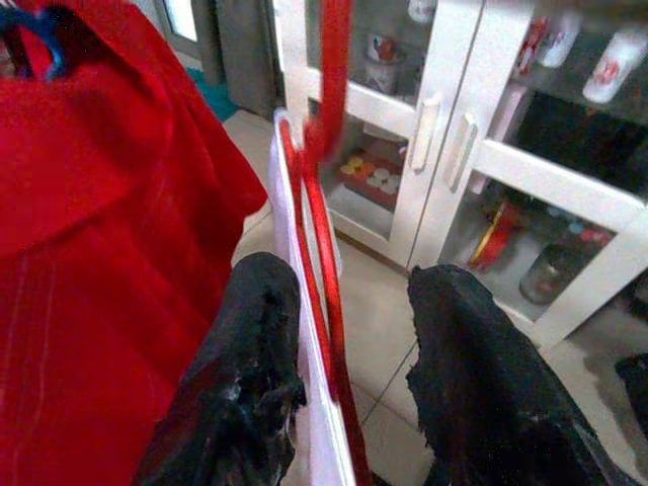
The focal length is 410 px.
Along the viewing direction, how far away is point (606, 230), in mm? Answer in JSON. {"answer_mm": 661}
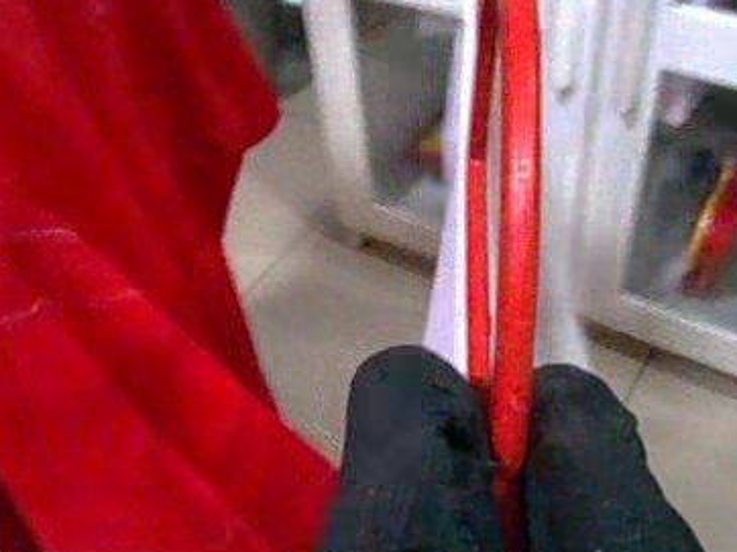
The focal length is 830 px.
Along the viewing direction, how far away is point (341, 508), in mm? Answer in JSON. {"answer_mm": 70}
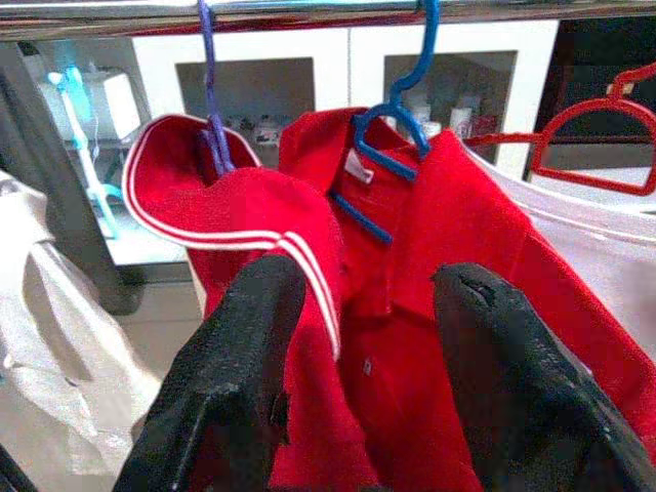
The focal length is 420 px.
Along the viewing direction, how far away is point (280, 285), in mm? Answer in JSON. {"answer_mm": 81}
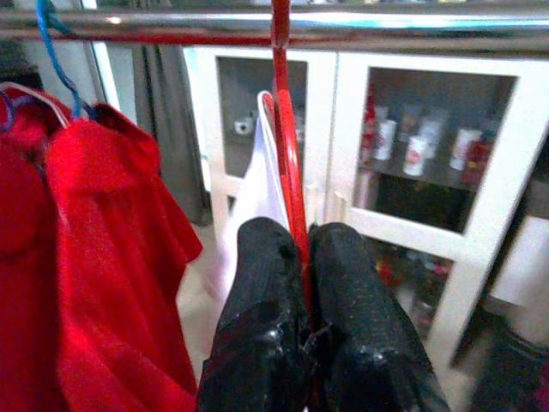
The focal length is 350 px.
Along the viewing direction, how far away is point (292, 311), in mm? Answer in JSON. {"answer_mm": 63}
